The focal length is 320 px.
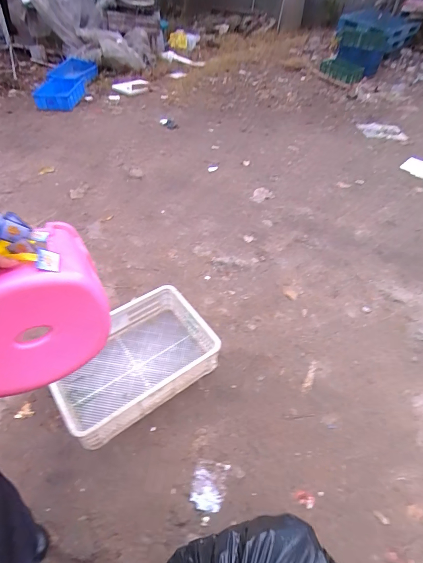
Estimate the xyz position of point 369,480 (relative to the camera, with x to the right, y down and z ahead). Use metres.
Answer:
(0.537, 0.678, 1.077)

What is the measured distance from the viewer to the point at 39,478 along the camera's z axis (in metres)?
1.048

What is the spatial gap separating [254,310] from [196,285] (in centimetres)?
32.0

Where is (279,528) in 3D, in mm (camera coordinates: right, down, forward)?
(142, 517, 661)

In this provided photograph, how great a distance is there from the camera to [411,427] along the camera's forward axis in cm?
122.1

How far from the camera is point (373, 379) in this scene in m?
1.336

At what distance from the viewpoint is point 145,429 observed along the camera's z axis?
3.866 ft

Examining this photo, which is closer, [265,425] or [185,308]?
[265,425]

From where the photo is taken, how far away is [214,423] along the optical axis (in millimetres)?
1200

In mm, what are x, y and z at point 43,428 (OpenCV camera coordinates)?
(-604, 530, 1136)

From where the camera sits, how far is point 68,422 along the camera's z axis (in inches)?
40.95

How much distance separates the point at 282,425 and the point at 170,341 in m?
0.573

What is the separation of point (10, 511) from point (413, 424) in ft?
4.352

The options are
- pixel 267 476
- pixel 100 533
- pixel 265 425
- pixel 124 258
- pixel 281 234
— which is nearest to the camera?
pixel 100 533

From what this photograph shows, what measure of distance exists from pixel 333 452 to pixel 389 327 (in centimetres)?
69.0

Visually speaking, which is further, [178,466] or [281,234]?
[281,234]

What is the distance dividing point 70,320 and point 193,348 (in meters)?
0.818

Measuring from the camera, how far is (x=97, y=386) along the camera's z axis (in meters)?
1.259

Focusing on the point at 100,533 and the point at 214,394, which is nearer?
the point at 100,533

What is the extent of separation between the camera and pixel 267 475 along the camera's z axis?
1093 millimetres

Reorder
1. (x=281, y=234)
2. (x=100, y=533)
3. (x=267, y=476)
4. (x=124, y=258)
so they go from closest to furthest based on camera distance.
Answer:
(x=100, y=533), (x=267, y=476), (x=124, y=258), (x=281, y=234)

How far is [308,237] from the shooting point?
6.336 feet

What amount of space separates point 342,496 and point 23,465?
41.94 inches
